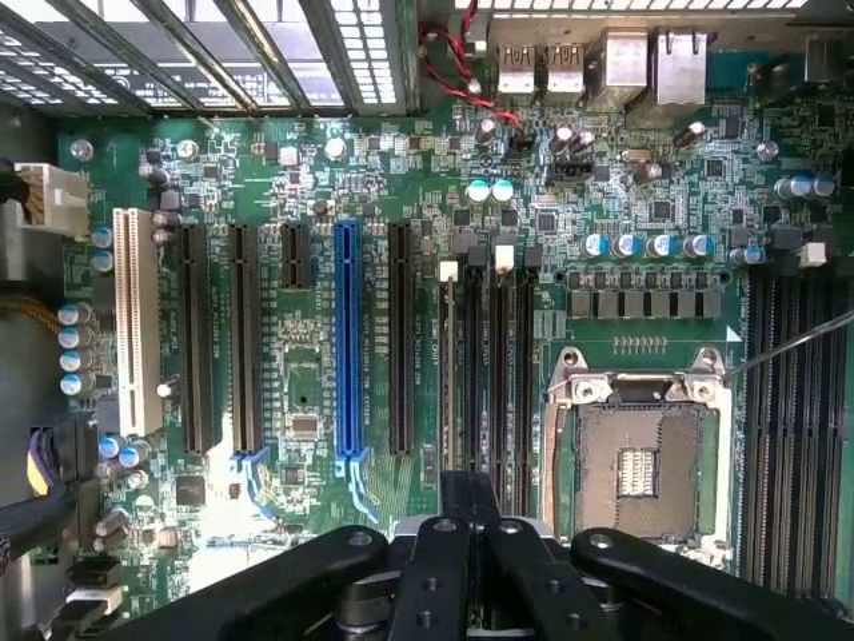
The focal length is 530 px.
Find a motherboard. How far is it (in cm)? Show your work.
Position in the image: (344, 310)
Endpoints: (73, 364), (761, 348)
Size in the image = √((761 − 73)² + (364 − 348)²) = 688 px
Actual size ≈ 27.0 cm
Distance from the camera = focal length × actual size / size in the image = 530 × 27.0 / 688 = 20.8 cm
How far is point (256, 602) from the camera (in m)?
0.082
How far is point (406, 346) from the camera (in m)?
0.207
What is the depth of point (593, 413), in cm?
21.0
